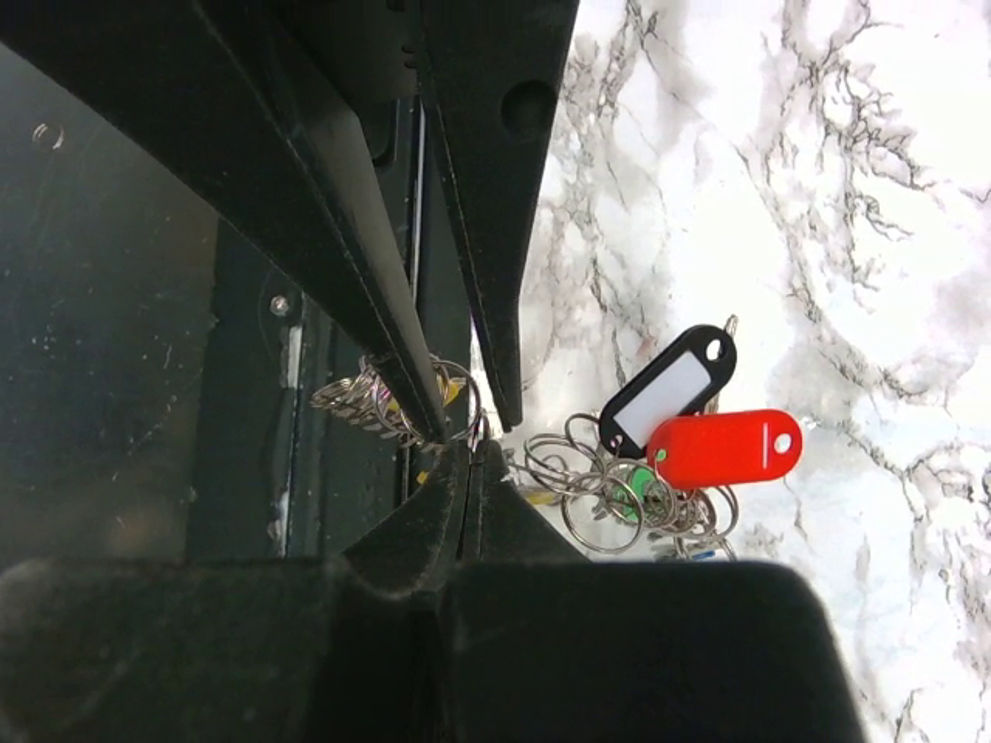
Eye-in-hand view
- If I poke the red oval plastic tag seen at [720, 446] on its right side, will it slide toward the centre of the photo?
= yes
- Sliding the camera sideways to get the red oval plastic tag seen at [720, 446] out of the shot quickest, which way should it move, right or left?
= left
